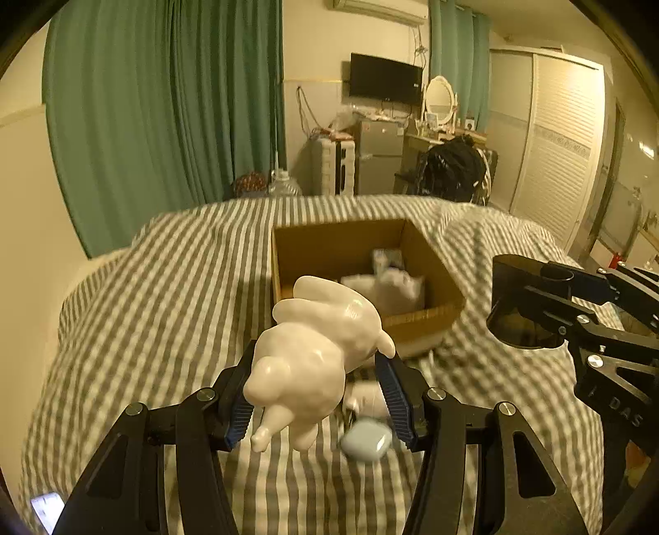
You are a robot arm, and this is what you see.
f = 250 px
[request] Which of the spot at pixel <224, 176> and the spot at pixel <314, 226> is at the front, depth-wise?
a. the spot at pixel <224, 176>
b. the spot at pixel <314, 226>
[reply] b
[request] What's the range from the camera to the spot at pixel <163, 138>?
a. 45.7 cm
b. 134.1 cm
c. 78.3 cm
d. 26.6 cm
[reply] b
[request] Need the closer of the spot at pixel <273, 372> and the spot at pixel <239, 353> to the camera.
a. the spot at pixel <239, 353>
b. the spot at pixel <273, 372>
[reply] b
[request] I want to know how far the spot at pixel <165, 198> is from the camera.
a. 138.0 cm
b. 84.2 cm
[reply] a
[request] What's the distance from my viewpoint to the spot at pixel <316, 478>?
a. 18.5 cm
b. 33.5 cm
[reply] a
[request] Measure how far the spot at pixel <165, 198> and the spot at pixel <163, 138> are from each other.
a. 49.2 cm
b. 23.4 cm
c. 218.0 cm
d. 103.6 cm
[reply] a
[request] What is the distance between the spot at pixel <239, 353> and the spot at pixel <224, 176>, measured point to point?
a. 146.1 cm
b. 224.8 cm
c. 346.0 cm
d. 94.9 cm
[reply] b
